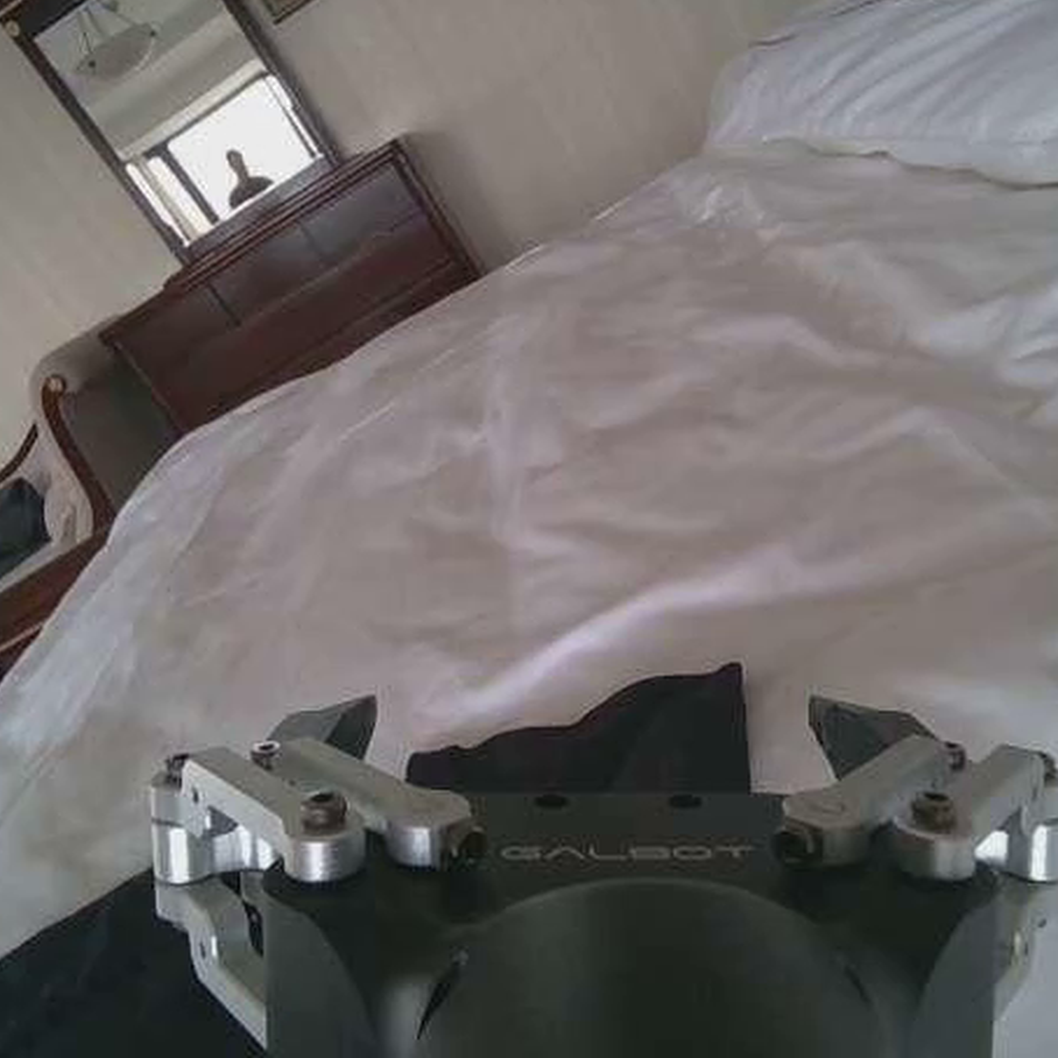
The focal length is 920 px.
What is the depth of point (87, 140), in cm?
307.9
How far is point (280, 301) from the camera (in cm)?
295.2
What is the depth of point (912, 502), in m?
0.431
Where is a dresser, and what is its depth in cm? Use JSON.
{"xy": [353, 252], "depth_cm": 291.3}
